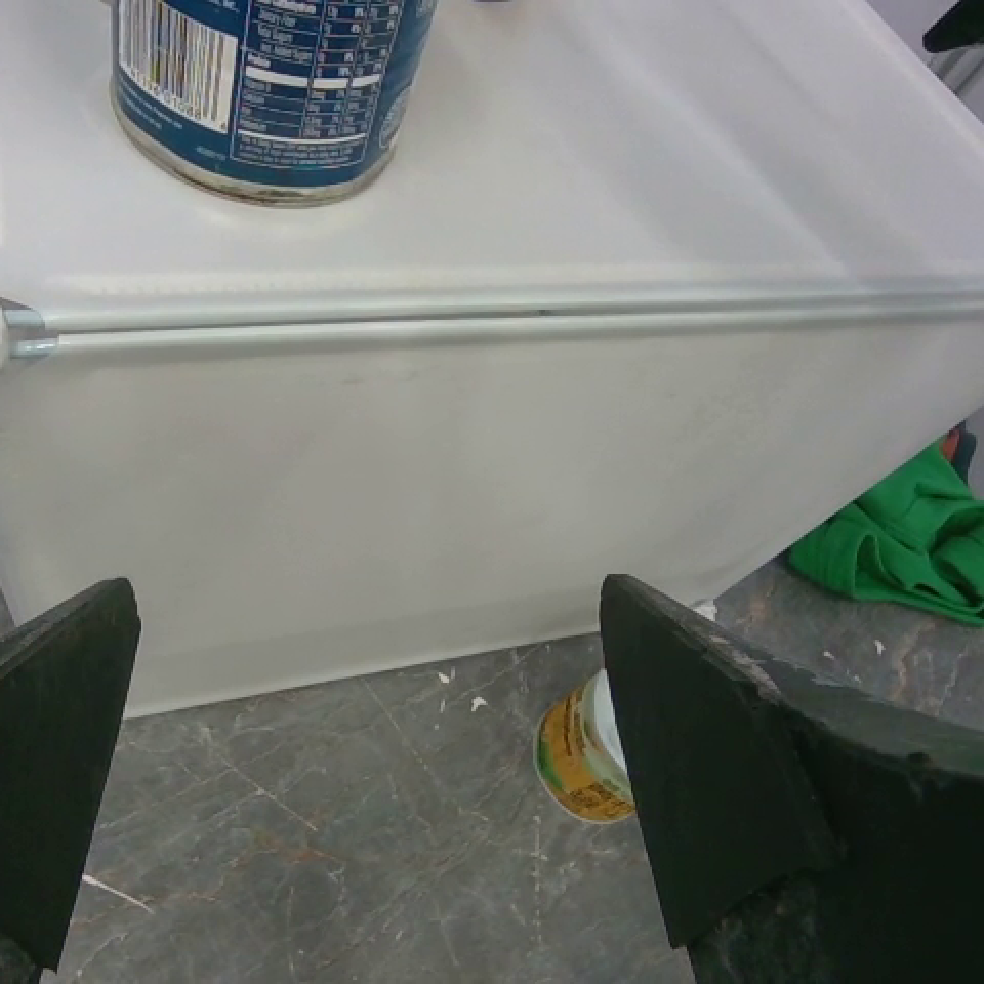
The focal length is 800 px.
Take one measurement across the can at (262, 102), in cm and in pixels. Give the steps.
Real size ≈ 7.8 cm
Edge pixels: (113, 102), (406, 102)
Size in the image = 406 - 113 = 293 px
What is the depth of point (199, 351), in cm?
19.0
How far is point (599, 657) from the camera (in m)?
0.516
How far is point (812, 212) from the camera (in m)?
0.275
